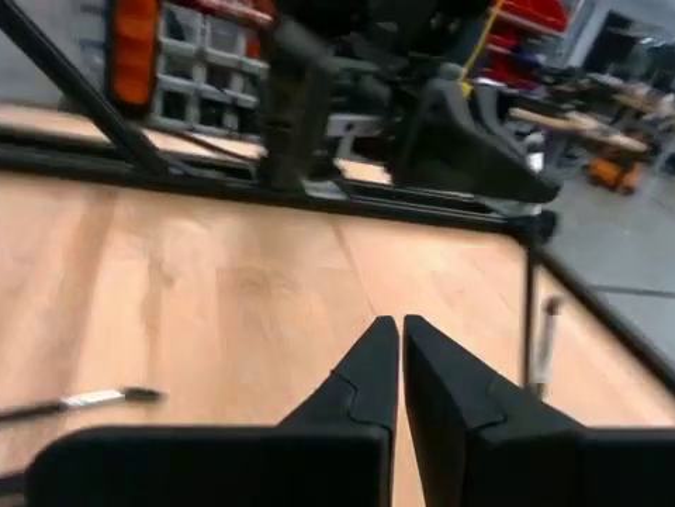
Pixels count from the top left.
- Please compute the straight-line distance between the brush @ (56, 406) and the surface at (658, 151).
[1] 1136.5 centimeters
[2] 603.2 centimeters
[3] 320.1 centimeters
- [2]
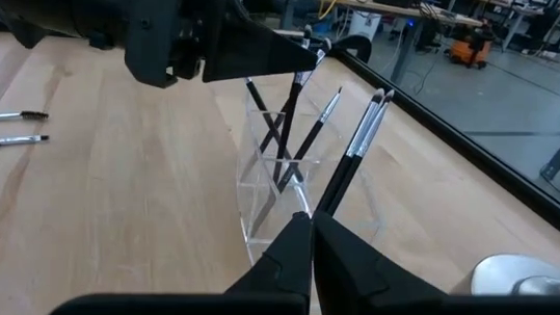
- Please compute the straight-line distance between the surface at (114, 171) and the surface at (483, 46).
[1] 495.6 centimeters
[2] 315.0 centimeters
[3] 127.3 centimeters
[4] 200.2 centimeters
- [1]
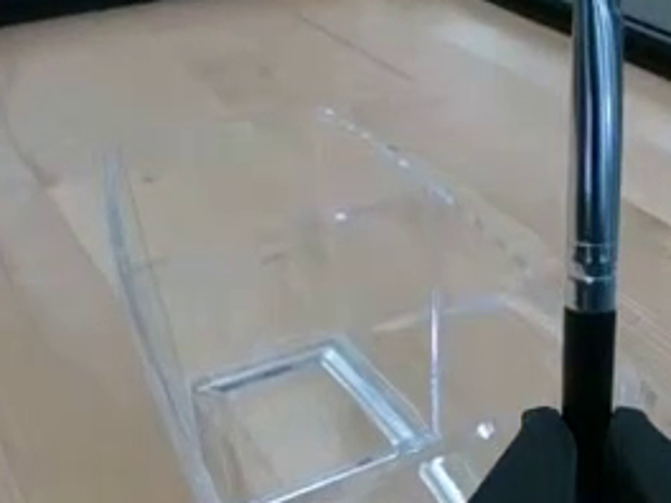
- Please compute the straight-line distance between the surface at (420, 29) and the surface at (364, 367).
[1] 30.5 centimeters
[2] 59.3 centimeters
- [1]
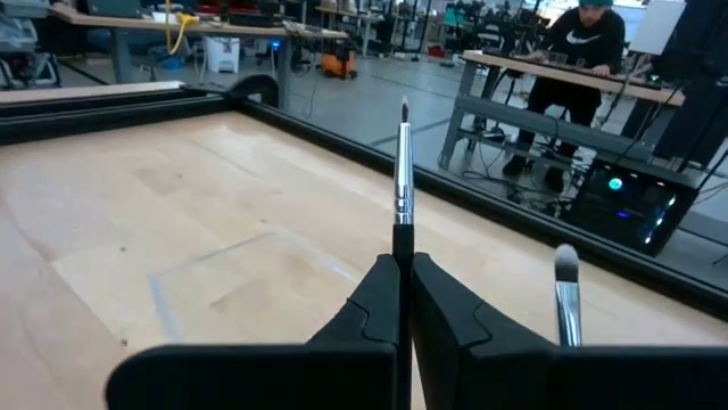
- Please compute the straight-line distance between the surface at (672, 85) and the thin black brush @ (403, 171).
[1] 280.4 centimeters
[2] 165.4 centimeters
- [1]
